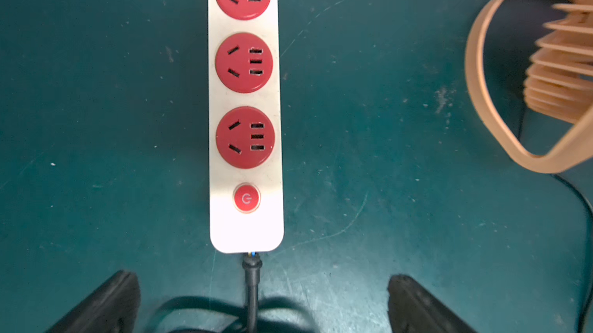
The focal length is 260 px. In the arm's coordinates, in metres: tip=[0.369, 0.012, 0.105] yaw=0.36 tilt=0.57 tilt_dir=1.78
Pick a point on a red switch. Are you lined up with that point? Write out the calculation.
Red switch: pixel (248, 194)
Where the gripper would land: (253, 239)
Gap right in the picture ≈ -0.003 m
Gap up in the picture ≈ 0.025 m
Picture right, in the arm's axes = (cos(yaw), sin(yaw)) = (cos(0.36), sin(0.36)) = (0.936, 0.352)
Picture up, in the arm's axes = (-sin(yaw), cos(yaw)) = (-0.352, 0.936)
Move = gap right × picture right + gap up × picture up = -0.003 × (0.936, 0.352) + 0.025 × (-0.352, 0.936) = (-0.012, 0.022) m
New position = tip + move = (0.369, 0.012) + (-0.012, 0.022) = (0.357, 0.034) m
Distance to move = √((-0.012)² + 0.022²) = 0.025 m
Lined up (within 0.02 m)? 0.025 ≥ 0.02, so no
